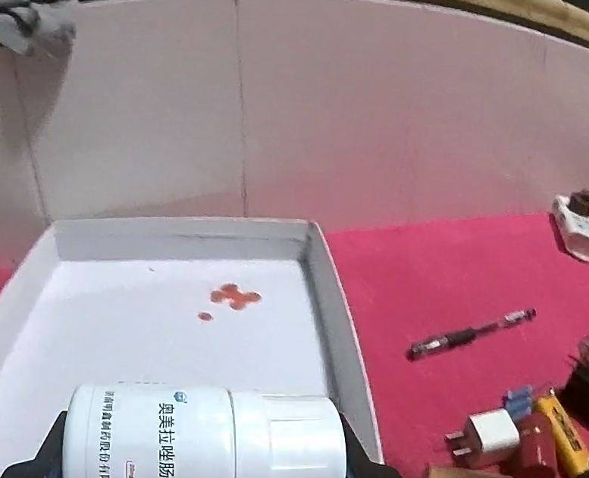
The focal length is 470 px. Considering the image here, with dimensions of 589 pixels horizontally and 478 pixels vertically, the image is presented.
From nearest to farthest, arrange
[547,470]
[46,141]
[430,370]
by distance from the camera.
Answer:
[547,470] → [430,370] → [46,141]

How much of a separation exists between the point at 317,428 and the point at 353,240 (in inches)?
16.01

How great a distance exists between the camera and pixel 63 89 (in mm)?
358

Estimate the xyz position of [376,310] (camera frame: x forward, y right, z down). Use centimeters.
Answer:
(38.8, 7.0, 5.9)

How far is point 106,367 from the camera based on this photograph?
11.81 inches

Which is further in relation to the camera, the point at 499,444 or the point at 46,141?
the point at 46,141

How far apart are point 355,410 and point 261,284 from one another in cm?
17.3

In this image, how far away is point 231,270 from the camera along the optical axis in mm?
423

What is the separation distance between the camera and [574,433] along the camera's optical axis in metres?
0.256

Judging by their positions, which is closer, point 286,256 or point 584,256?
point 286,256

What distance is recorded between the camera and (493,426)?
250mm

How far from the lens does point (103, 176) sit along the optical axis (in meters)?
0.405

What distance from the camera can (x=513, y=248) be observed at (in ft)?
1.662

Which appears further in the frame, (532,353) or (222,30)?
(222,30)

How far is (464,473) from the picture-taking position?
0.200 meters

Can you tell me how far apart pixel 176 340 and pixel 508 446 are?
0.244 meters

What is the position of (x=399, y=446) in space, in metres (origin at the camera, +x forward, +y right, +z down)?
(0.264, 0.070, 0.124)

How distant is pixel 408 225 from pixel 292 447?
47.0cm

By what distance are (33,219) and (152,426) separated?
1.269ft

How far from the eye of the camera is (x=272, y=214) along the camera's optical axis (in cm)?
47.9

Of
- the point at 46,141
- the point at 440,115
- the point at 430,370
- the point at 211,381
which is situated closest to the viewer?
the point at 211,381

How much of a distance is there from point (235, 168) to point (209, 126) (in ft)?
0.161

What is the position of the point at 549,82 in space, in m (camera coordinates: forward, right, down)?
(0.526, 0.342, -0.214)
